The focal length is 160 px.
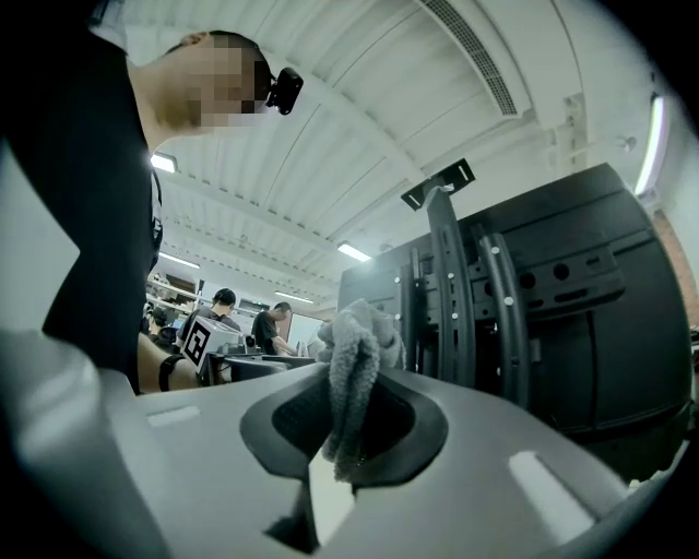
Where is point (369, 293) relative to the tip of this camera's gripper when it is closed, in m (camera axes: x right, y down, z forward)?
(0.091, 0.007, 0.567)

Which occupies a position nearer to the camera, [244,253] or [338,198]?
[338,198]

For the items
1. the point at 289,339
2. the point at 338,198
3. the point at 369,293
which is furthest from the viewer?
the point at 289,339

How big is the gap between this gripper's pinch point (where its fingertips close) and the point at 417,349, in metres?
0.310

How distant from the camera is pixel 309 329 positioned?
2680mm

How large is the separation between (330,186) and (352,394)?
2028 millimetres

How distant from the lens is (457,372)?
0.837 ft

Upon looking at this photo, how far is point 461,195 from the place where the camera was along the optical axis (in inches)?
60.88

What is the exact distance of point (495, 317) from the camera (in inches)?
9.43

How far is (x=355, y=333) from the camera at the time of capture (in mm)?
86

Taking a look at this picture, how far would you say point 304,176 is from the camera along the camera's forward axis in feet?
5.420

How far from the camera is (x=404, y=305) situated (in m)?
0.361

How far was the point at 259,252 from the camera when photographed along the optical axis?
3.414m

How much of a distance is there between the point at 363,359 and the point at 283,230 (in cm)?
255.8

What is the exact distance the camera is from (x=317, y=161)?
1.469 metres

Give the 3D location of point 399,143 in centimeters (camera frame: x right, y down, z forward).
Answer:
(44.6, -120.4, 120.5)

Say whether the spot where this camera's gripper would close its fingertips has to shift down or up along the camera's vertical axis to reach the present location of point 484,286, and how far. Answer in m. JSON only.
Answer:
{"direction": "up", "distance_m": 0.037}

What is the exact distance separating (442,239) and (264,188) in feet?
7.221

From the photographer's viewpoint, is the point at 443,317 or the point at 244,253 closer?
the point at 443,317

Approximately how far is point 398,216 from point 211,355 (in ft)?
7.415

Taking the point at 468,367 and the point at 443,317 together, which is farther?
the point at 443,317

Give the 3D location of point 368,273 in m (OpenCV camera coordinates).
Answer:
(0.089, -0.023, 0.750)

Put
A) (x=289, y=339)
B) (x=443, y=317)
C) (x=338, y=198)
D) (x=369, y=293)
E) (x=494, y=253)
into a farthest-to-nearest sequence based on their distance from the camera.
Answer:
(x=289, y=339)
(x=338, y=198)
(x=369, y=293)
(x=443, y=317)
(x=494, y=253)

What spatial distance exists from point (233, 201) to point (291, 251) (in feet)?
4.956

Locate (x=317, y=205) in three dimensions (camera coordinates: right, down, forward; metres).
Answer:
(-0.420, -0.958, 2.060)

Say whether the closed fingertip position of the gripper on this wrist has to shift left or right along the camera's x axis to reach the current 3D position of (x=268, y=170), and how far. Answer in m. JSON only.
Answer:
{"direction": "left", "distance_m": 0.914}

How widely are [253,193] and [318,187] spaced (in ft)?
2.995
